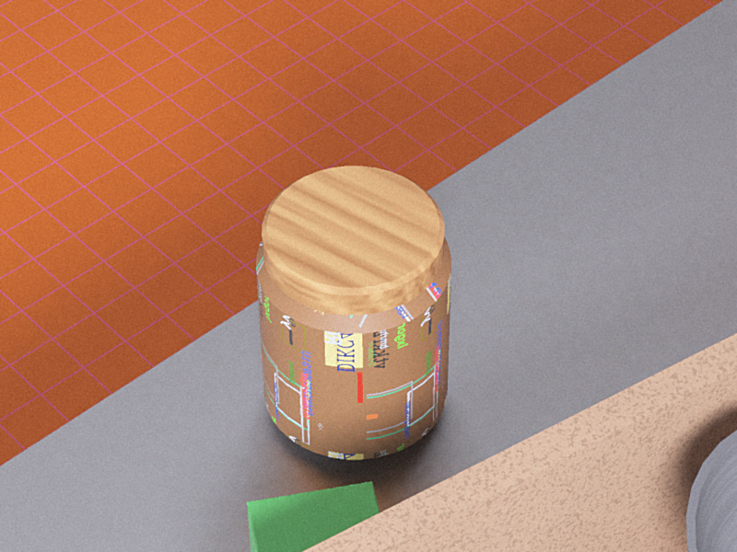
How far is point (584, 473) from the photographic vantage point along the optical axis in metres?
0.718

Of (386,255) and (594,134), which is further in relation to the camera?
(594,134)

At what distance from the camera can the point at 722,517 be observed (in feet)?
2.299

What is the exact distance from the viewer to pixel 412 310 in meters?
0.800

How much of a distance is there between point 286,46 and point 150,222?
0.263m

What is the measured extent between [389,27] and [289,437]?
121.9 cm

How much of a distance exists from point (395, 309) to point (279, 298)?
0.045 meters

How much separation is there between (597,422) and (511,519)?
0.044 metres

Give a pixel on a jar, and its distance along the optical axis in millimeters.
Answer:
[354, 312], 791 millimeters

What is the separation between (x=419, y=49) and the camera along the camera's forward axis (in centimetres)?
201.2

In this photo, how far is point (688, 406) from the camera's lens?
2.388 ft

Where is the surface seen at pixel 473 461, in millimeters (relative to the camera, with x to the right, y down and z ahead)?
(43, 75, 856)

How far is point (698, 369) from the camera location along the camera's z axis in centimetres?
73.1

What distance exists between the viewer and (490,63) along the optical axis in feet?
6.551

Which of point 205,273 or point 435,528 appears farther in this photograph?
point 205,273

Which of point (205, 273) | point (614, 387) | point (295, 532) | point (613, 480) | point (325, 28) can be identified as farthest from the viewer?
point (325, 28)

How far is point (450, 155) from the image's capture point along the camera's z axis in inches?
75.15

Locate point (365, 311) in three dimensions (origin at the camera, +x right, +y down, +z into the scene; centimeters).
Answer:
(-0.1, 1.3, 79.1)
